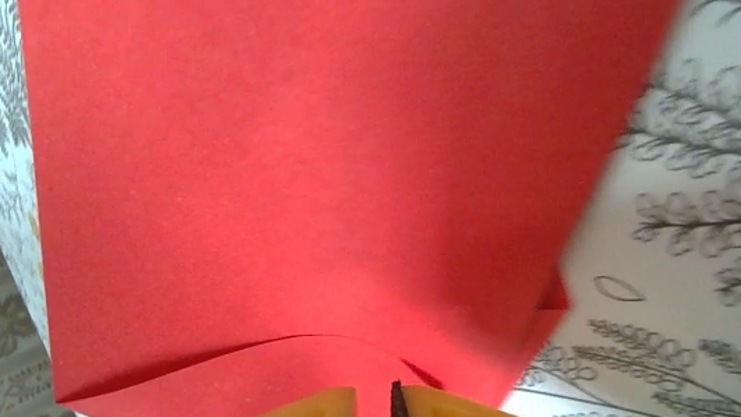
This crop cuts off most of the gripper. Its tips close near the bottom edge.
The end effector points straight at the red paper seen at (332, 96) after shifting 0.01 m left and 0.05 m up.
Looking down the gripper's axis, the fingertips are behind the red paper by 0.03 m.
